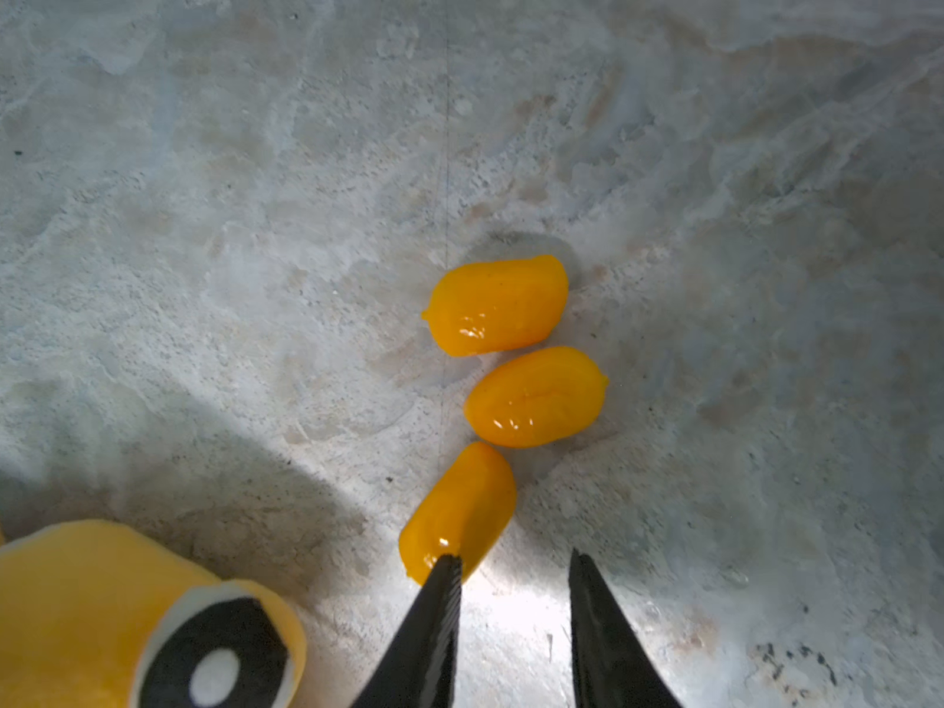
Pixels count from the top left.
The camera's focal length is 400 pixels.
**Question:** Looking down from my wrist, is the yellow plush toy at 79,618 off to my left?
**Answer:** yep

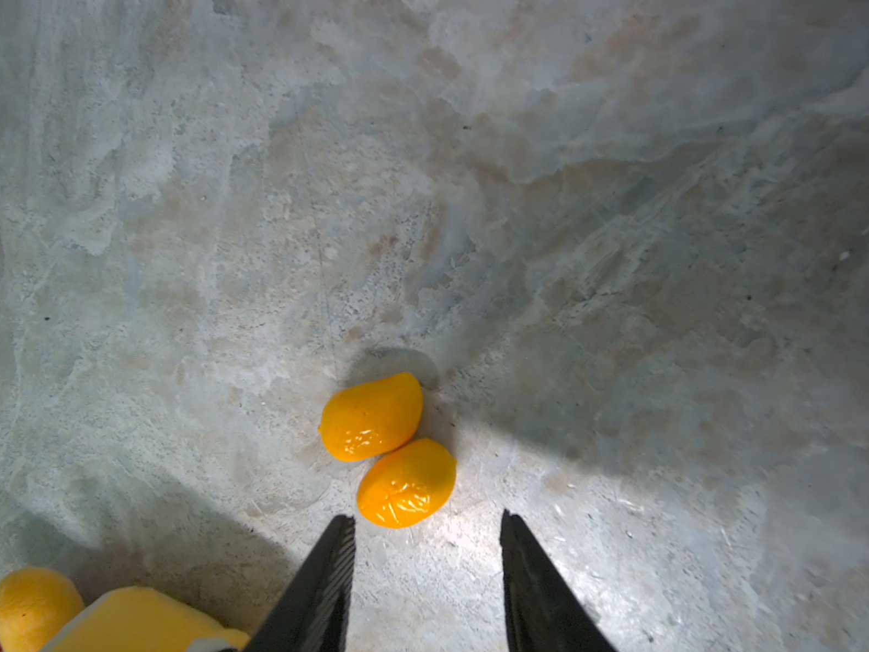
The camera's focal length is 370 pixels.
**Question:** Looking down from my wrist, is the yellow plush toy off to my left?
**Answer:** yep

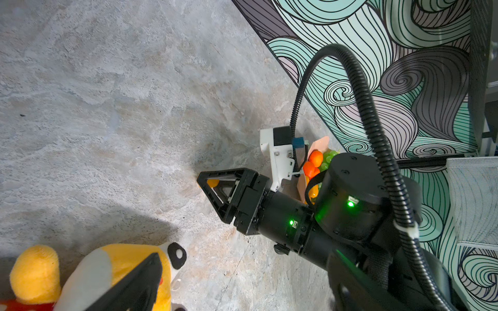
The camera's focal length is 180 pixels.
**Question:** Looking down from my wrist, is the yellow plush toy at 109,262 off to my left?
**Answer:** yep

